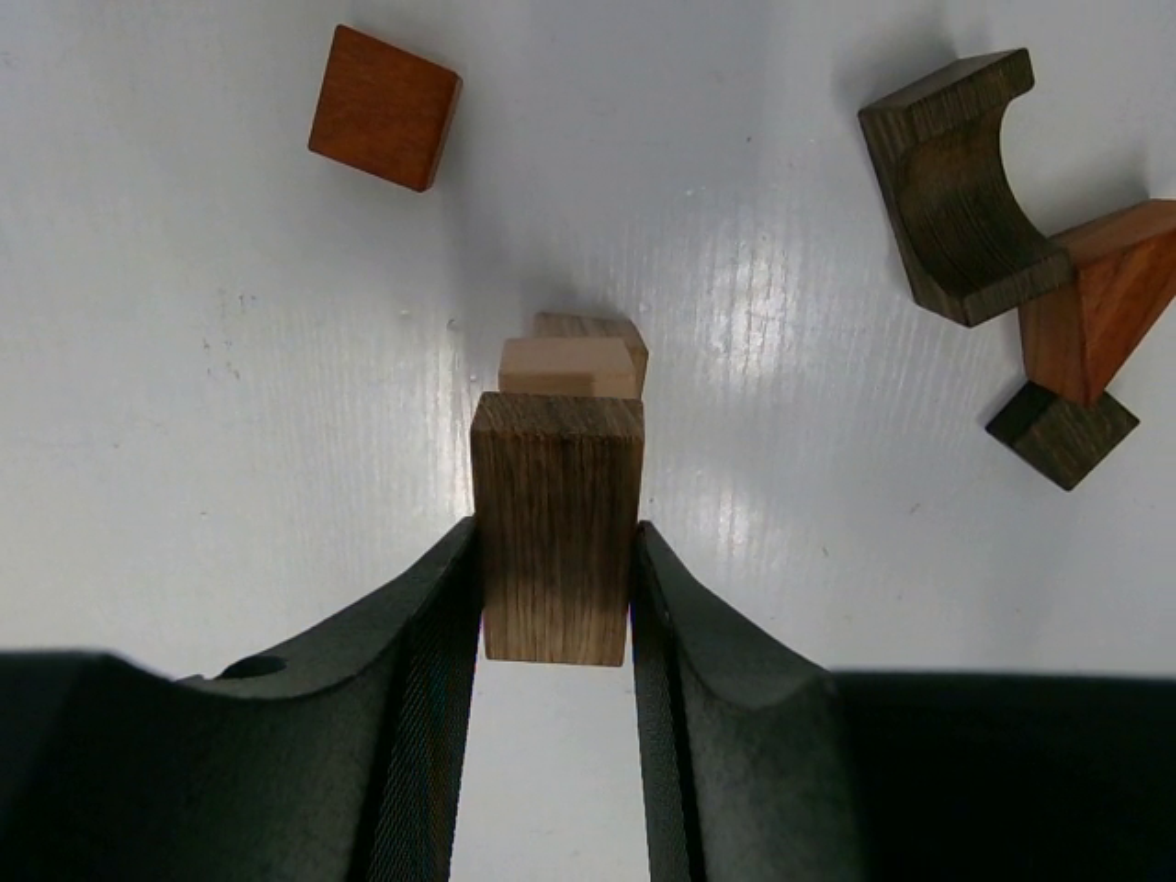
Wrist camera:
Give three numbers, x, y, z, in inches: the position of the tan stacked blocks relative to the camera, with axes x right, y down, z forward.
(-0.1, -0.7, 6.3)
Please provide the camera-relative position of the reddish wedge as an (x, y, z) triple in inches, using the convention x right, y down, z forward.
(5.3, -1.5, 7.3)
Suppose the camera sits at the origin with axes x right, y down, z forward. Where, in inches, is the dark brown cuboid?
(-0.2, 0.4, 5.0)
